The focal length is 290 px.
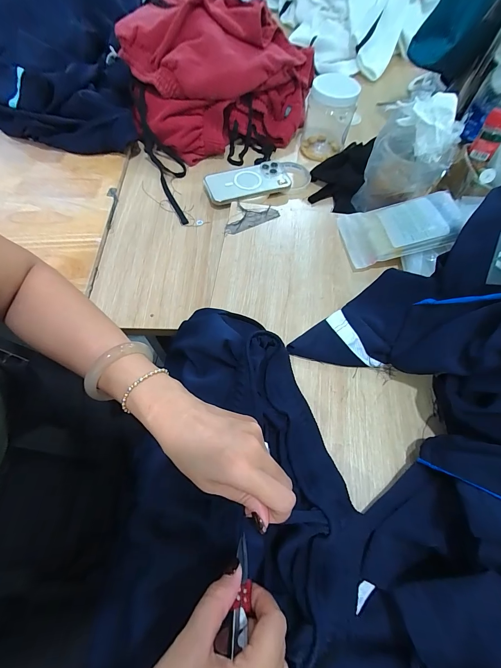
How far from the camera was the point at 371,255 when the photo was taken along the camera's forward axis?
1.452 ft

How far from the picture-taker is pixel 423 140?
398 mm

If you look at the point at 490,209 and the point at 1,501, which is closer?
the point at 1,501

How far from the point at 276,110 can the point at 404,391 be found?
624mm

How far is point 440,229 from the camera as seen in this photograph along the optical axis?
1.402 ft

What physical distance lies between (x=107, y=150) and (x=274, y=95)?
36.9 centimetres

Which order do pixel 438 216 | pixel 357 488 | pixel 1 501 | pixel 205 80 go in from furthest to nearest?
pixel 205 80 → pixel 438 216 → pixel 357 488 → pixel 1 501

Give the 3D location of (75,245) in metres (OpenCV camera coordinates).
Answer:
(-0.298, -0.150, 0.496)

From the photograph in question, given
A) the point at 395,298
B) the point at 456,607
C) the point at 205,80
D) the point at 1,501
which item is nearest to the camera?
the point at 456,607

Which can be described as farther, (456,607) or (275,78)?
(275,78)

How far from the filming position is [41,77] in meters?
0.546

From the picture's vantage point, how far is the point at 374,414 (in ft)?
1.177

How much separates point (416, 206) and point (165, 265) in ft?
1.367

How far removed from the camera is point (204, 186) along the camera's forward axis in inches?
22.41

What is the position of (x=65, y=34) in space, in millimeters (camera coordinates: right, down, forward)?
(-398, -646, 627)

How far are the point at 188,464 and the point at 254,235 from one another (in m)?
0.365

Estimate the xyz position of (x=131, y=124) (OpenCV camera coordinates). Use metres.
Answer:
(-0.243, -0.429, 0.595)

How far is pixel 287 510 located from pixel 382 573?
0.474ft

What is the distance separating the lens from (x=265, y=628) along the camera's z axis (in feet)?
0.611

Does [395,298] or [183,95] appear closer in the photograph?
[395,298]

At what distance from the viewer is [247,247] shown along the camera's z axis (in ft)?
1.540

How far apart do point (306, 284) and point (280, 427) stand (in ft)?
0.722

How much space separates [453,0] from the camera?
0.525m
